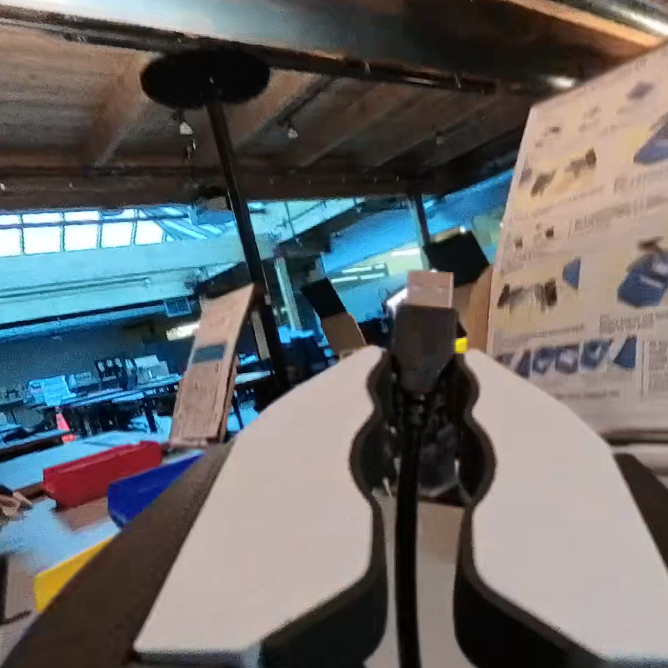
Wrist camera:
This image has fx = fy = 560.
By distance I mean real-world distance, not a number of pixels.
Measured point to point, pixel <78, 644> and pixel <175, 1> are 312.9 centimetres apart.
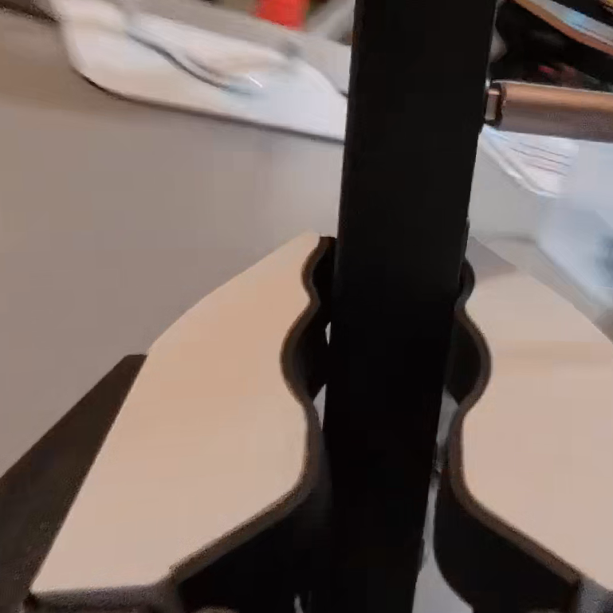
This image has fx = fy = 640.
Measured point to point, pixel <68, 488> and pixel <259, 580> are 2.5 centimetres apart.
